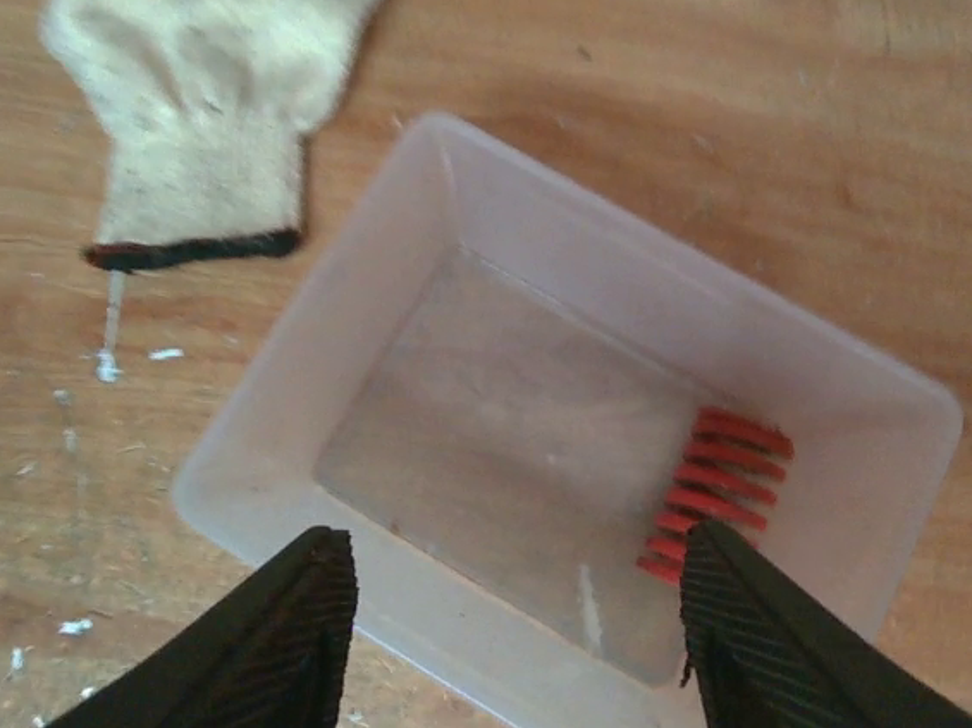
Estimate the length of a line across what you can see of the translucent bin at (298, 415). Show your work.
Real size ≈ 10.9 cm
Edges: (455, 690), (696, 251)
Apparent size = √((696 − 455)² + (690 − 251)²) = 501 px
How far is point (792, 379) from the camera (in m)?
0.17
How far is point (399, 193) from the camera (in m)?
0.16
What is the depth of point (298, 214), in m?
0.22
